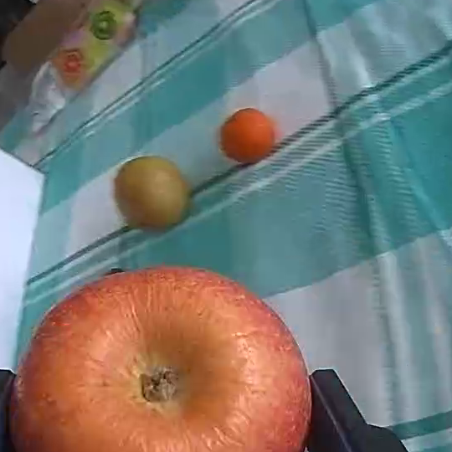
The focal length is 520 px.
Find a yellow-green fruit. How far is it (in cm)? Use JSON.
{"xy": [149, 185], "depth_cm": 31.6}
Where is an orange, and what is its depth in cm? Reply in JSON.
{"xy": [246, 136], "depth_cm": 29.3}
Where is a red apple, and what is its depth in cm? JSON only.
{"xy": [162, 388], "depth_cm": 9.4}
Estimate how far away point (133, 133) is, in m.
0.440
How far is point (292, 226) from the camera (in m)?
0.262
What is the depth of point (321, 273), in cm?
23.5
